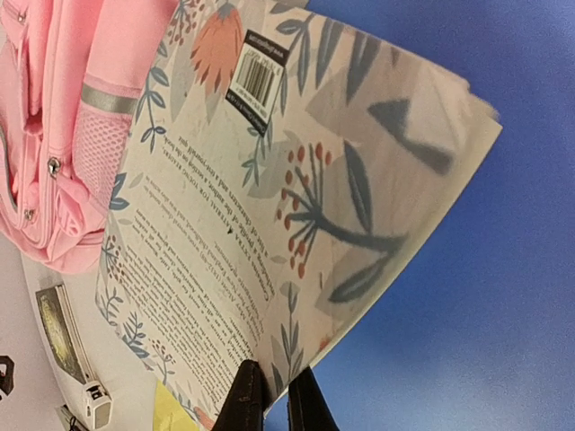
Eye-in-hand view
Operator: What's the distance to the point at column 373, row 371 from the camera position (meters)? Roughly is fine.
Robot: Around 0.11 meters.
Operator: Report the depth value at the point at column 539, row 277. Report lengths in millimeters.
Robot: Around 75 millimeters.
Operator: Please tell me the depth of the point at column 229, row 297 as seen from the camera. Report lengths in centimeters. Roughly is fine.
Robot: Maybe 10 centimeters.
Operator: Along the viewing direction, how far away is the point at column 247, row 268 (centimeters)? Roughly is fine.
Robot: I'd say 9 centimeters.
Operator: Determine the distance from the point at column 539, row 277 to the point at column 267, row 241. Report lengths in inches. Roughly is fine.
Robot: The distance is about 4 inches.
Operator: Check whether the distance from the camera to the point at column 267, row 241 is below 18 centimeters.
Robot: yes
